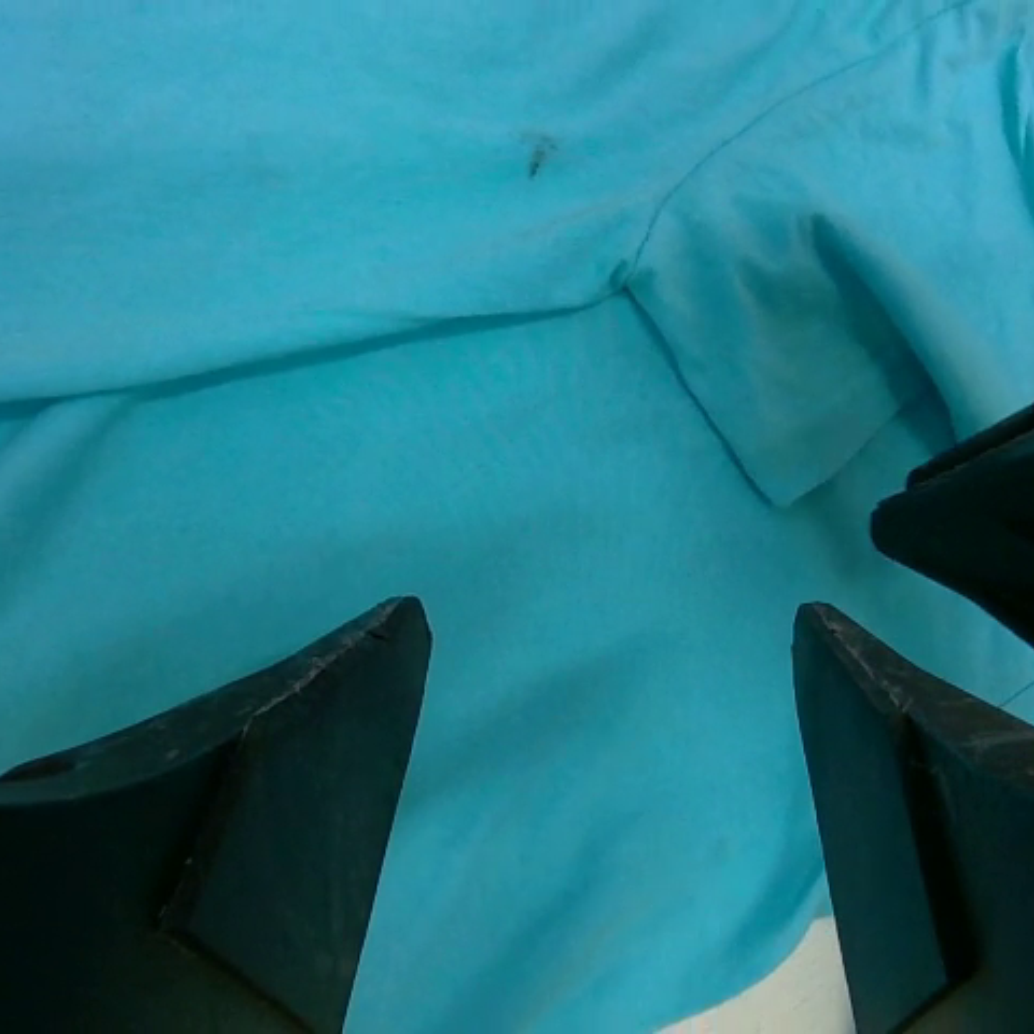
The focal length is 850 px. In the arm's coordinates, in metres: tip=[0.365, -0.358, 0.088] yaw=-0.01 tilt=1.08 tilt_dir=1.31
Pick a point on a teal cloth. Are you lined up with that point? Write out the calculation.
Teal cloth: pixel (554, 322)
Going straight down, the gripper lands at: (502, 626)
Error right in the picture ≈ 0.009 m
Error up in the picture ≈ 0.078 m
Picture right, in the arm's axes = (cos(yaw), sin(yaw)) = (cos(-0.01), sin(-0.01)) = (1.000, -0.010)
Picture up, in the arm's axes = (-sin(yaw), cos(yaw)) = (0.010, 1.000)
Move = error right * picture right + error up * picture up = 0.009 * (1.000, -0.010) + 0.078 * (0.010, 1.000) = (0.010, 0.078) m
Target = tip + move = (0.365, -0.358) + (0.010, 0.078) = (0.375, -0.280) m
Distance to move = sqrt(0.010^2 + 0.078^2) = 0.079 m
Lined up (within 0.02 m)? 0.079 >= 0.02, so no
